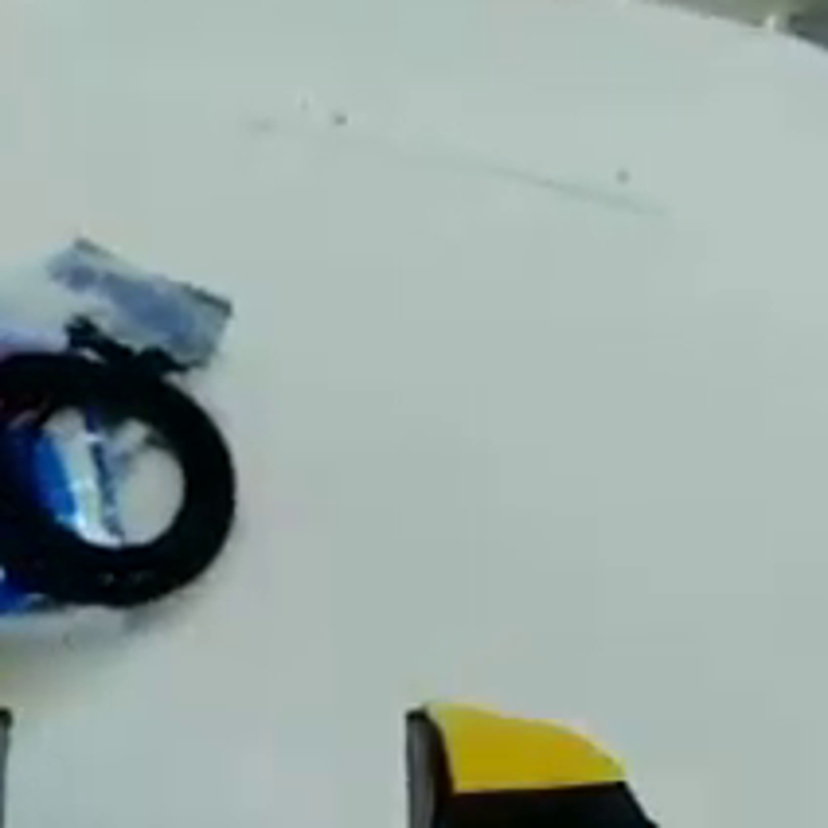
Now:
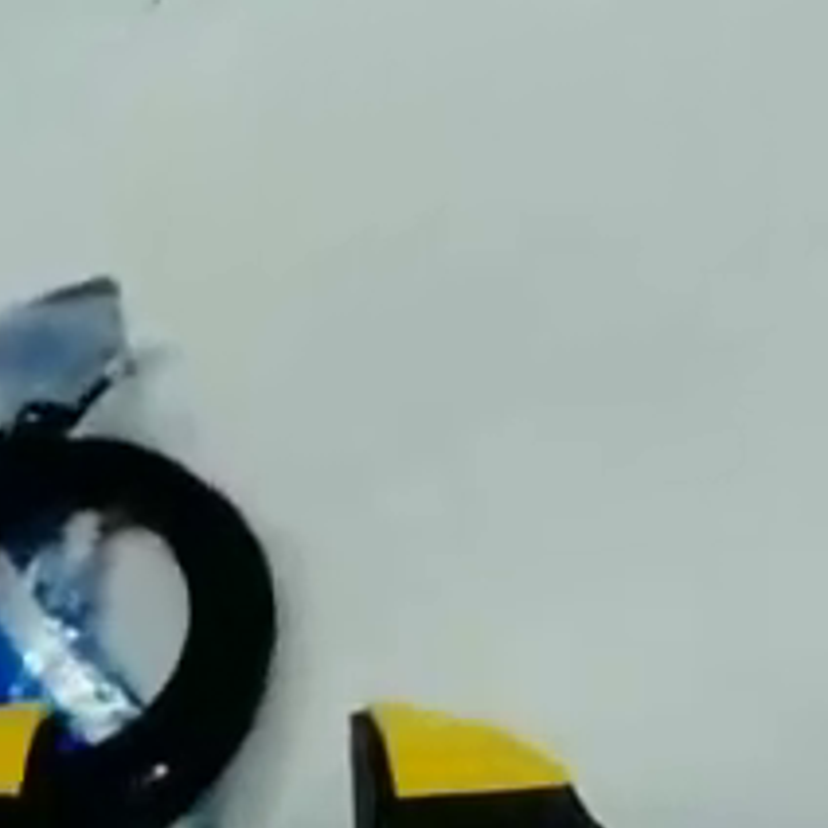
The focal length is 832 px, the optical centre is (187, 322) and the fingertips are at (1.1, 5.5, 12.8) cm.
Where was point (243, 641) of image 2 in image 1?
[211, 541]
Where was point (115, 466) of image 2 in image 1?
[177, 412]
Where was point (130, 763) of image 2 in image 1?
[101, 567]
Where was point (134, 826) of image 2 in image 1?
[93, 596]
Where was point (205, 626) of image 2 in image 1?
[182, 526]
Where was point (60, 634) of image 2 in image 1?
[97, 480]
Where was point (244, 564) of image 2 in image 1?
[231, 505]
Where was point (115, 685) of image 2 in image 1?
[113, 528]
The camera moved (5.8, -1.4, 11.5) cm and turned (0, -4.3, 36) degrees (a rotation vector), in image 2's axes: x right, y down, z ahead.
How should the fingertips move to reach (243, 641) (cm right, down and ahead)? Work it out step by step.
In image 1: (211, 541)
Lens distortion: large, but it mostly cancels out here
Without the rotation = (211, 541) rotated by (0, 4.3, -36) degrees = (396, 468)
Disparity in y = 468 - 641 = -173 px
Pixels from centre = 468 - 322 = 146 px
Depth = (focal length * move down - pixels from centre * move ahead) / disparity = (832 * (-1.4) - 146 * 11.5) / (-173) = (-1164.8 - 1679) / (-173) = -2843.8 / (-173) = 16.4 cm
Right of the camera ≈ 1.2 cm
Down from the camera ≈ 6.7 cm
From the fingertips = (right, down, depth) - fingertips = (1.2, 6.7, 16.4) - (1.1, 5.5, 12.8) = (0.1, 1.2, 3.6) cm
Is that point where the fingertips would close? no
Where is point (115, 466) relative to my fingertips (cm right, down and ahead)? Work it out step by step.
In image 1: (177, 412)
Lens distortion: small
Without the rotation = (177, 412) rotated by (0, 4.3, -36) degrees = (291, 382)
Disparity in x = 291 - 115 = 176 px
Pixels from centre = 291 - 187 = 104 px
Depth = (focal length * move right - pixels from centre * move ahead) / disparity = (832 * 5.8 - 104 * 11.5) / 176 = (4825.6 - 1196) / 176 = 3629.6 / 176 = 20.6 cm
Right of the camera = (x - centre x) * depth / focal length = (115 - 187) * 20.6 / 832 = -1.8 cm
Down from the camera = (y - centre y) * depth / focal length = (466 - 322) * 20.6 / 832 = 3.6 cm
From the fingertips = (right, down, depth) - fingertips = (-1.8, 3.6, 20.6) - (1.1, 5.5, 12.8) = (-2.9, -1.9, 7.8) cm
Is that point where the fingertips would close? no
